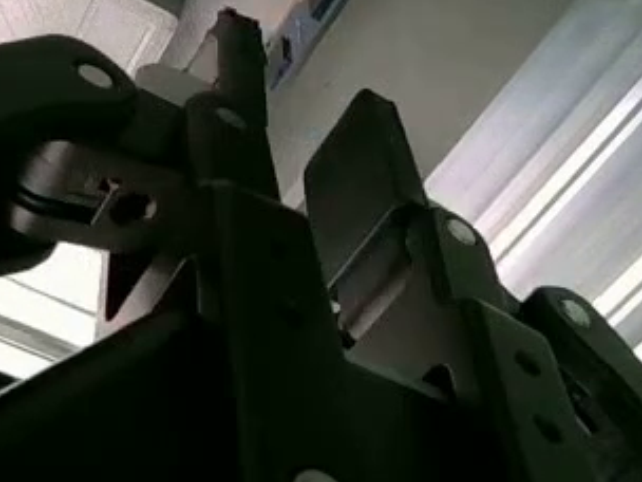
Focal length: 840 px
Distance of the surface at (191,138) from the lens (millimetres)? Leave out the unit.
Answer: 111
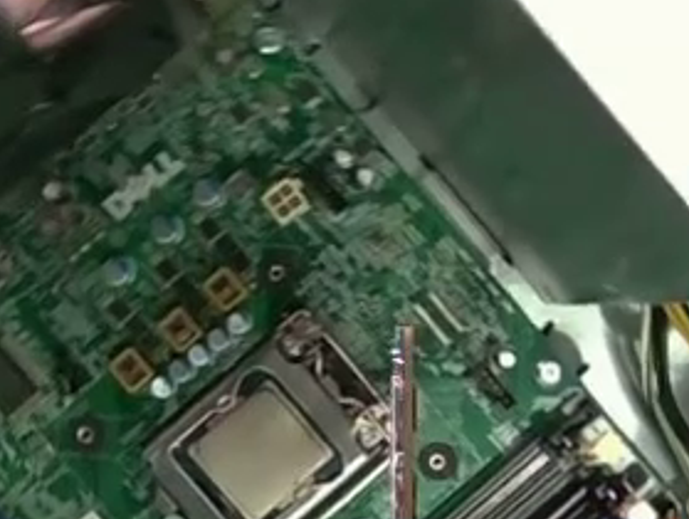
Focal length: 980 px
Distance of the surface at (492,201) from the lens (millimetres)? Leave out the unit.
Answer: 275
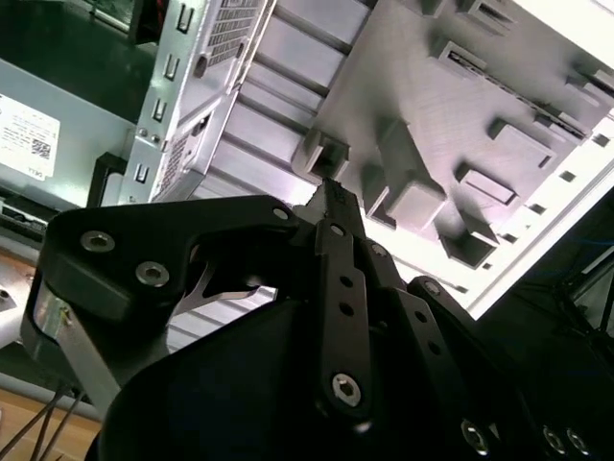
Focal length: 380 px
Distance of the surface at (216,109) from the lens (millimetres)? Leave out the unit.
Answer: 339
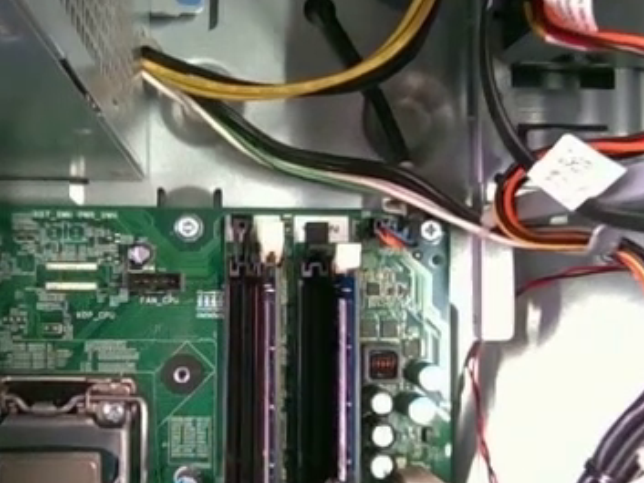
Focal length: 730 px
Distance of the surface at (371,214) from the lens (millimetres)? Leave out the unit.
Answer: 222
